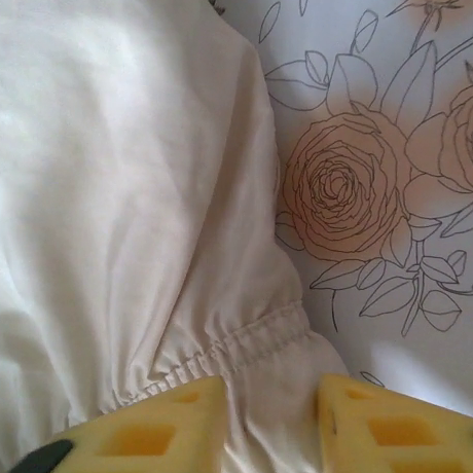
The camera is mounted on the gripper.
1. Quick one: fingertip distance to the gathered cuff at (232, 351) in cm?
about 1.7 cm
